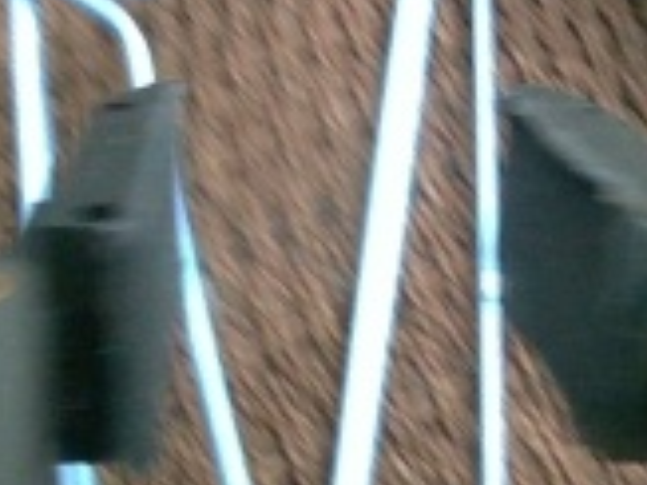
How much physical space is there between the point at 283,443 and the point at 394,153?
82mm

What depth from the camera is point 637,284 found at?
81mm

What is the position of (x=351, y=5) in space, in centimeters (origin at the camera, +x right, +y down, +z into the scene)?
(0.8, -6.8, 24.6)

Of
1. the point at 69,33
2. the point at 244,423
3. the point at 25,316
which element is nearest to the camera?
the point at 25,316

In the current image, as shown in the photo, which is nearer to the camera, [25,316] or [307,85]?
[25,316]

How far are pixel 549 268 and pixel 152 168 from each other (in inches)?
1.77

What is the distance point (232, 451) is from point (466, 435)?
0.176 feet

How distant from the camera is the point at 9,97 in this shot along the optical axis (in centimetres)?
21.4

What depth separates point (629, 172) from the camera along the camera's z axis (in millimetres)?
88

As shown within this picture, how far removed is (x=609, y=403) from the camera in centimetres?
8.6

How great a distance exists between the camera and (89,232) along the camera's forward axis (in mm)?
79

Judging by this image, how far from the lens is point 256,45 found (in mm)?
235

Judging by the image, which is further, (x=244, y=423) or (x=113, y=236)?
(x=244, y=423)

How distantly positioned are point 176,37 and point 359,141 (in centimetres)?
5.7

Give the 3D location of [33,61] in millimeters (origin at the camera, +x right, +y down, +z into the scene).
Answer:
(-75, -47, 220)

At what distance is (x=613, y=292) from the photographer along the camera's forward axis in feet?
0.271

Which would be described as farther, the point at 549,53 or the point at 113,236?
the point at 549,53

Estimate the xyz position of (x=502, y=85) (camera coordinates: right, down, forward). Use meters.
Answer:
(0.050, -0.044, 0.244)

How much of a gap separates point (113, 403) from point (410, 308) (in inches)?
5.23

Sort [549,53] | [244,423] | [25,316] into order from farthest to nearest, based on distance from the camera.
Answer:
1. [549,53]
2. [244,423]
3. [25,316]

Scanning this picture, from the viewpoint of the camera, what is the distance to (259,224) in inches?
8.36

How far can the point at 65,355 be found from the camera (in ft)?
0.270

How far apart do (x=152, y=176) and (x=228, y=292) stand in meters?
0.112
